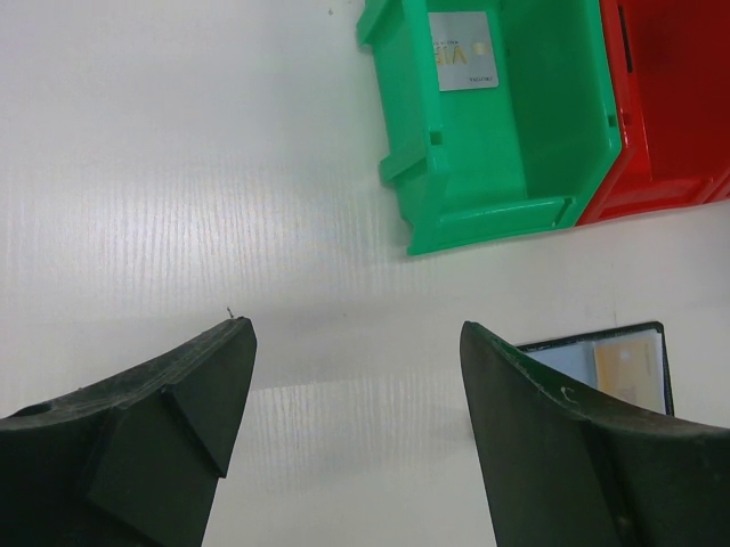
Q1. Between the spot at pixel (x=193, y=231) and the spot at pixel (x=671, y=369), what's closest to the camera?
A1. spot at pixel (x=193, y=231)

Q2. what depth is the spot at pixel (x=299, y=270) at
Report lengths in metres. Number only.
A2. 0.277

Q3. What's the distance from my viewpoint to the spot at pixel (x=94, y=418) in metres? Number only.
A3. 0.066

